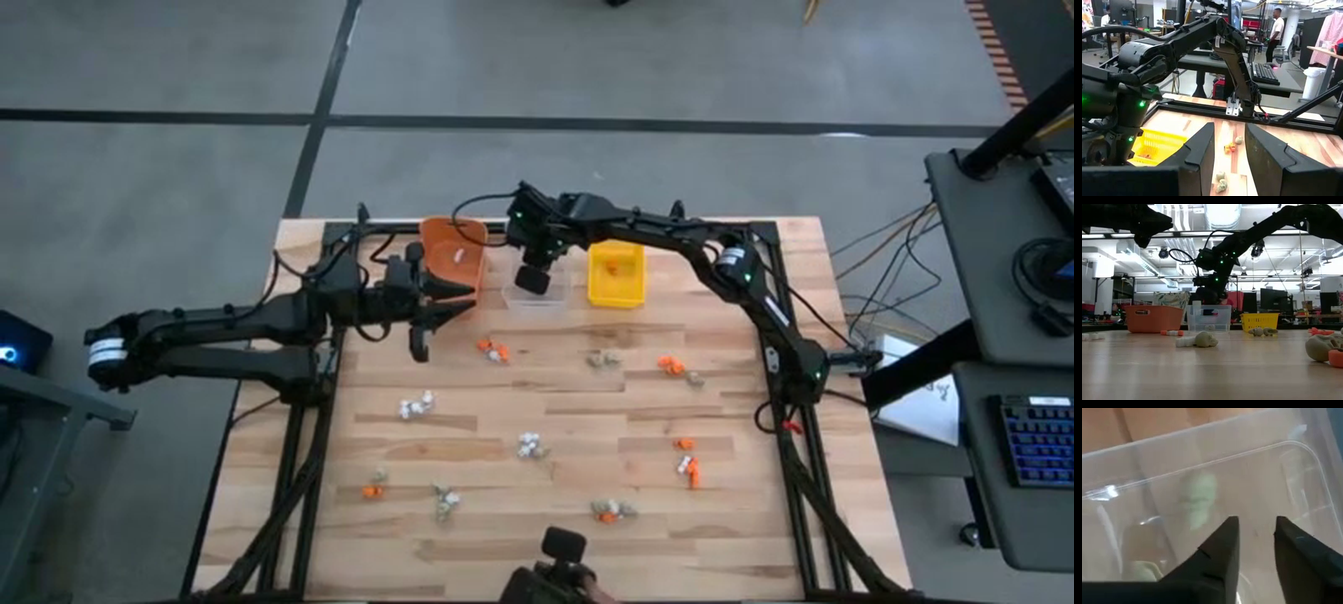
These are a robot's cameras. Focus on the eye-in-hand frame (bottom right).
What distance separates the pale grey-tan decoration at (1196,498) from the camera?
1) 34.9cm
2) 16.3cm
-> 2) 16.3cm
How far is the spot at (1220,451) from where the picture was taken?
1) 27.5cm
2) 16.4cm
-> 2) 16.4cm
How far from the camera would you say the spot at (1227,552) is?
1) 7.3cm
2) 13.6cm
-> 1) 7.3cm
